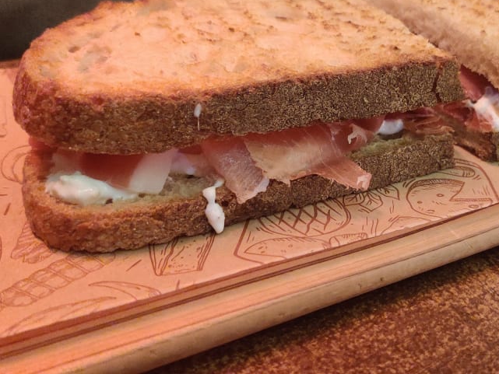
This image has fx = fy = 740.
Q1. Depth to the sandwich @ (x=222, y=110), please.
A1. 0.203 meters

